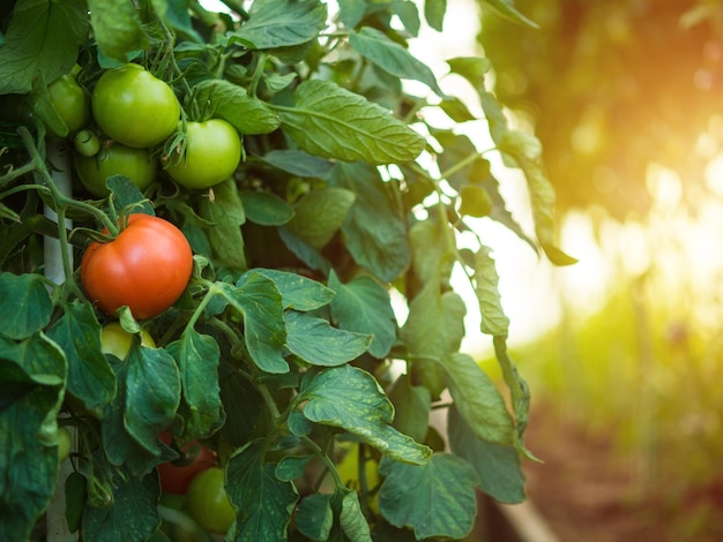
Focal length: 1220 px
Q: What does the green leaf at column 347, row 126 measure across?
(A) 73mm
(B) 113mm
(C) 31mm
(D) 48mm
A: (D) 48mm
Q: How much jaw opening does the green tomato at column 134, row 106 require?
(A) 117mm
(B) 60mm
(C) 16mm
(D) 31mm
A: (B) 60mm
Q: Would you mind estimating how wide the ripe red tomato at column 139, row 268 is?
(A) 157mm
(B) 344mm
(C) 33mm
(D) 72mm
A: (D) 72mm
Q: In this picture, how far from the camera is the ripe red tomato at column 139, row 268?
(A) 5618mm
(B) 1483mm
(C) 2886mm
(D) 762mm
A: (D) 762mm
